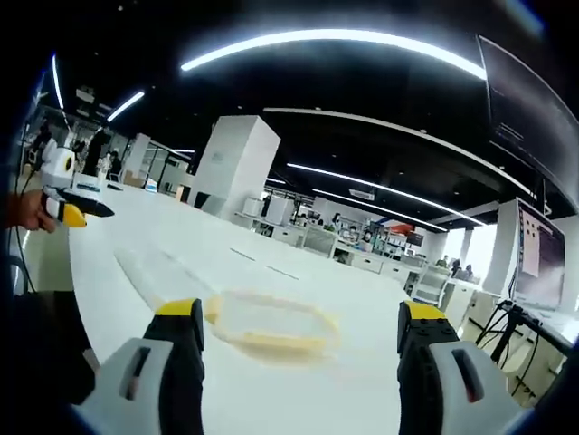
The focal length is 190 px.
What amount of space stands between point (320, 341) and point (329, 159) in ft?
15.34

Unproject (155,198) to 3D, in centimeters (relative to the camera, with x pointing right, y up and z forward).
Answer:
(-124.1, 19.8, 129.0)

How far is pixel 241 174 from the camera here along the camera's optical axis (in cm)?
329.4

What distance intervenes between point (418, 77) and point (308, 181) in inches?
163.35

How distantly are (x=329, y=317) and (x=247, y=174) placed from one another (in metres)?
3.41

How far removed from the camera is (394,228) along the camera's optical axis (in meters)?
4.92

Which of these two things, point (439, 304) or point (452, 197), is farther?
point (452, 197)

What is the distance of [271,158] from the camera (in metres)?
4.03

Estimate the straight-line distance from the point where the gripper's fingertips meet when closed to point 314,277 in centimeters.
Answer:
57.0

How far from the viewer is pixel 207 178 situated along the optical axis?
333.2cm

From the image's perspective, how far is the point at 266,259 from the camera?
2.369 ft

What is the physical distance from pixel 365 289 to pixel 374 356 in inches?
18.41

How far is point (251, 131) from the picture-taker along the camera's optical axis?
3.21m

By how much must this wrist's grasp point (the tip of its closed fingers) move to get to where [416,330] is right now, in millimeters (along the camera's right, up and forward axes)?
(47, 1, -57)

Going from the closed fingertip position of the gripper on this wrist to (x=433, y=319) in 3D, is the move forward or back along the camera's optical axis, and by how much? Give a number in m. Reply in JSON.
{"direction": "back", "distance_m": 0.053}

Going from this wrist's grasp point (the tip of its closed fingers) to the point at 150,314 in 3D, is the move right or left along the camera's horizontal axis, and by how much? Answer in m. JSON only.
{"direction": "left", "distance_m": 0.218}

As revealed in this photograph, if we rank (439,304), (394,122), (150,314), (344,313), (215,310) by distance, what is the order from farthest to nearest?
1. (394,122)
2. (439,304)
3. (344,313)
4. (215,310)
5. (150,314)

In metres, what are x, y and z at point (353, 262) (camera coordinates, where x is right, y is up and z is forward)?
(0.709, -0.545, 2.419)

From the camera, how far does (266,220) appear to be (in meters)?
2.93

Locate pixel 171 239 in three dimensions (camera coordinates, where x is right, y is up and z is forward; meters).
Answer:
(-0.416, -0.060, 0.518)

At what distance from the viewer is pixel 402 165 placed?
3530mm

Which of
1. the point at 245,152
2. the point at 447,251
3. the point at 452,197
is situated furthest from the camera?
the point at 447,251

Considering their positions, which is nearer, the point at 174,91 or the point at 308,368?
the point at 308,368

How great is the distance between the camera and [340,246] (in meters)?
2.63

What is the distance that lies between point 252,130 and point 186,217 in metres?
2.80

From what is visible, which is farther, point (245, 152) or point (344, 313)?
point (245, 152)

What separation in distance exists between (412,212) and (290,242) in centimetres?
411.8
